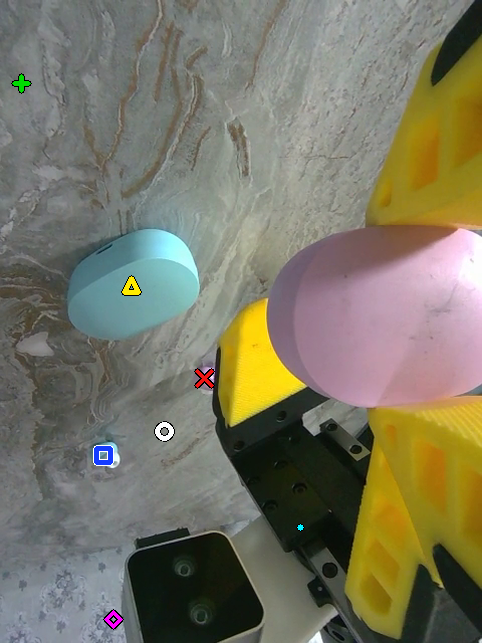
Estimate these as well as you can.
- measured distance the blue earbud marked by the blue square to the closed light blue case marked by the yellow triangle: 8 inches
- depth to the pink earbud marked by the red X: 10 inches
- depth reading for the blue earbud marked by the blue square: 12 inches
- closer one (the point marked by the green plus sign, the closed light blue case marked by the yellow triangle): The point marked by the green plus sign
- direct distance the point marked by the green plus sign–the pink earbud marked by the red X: 7 inches
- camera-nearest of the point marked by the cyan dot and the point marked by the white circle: The point marked by the cyan dot
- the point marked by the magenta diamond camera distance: 24 inches
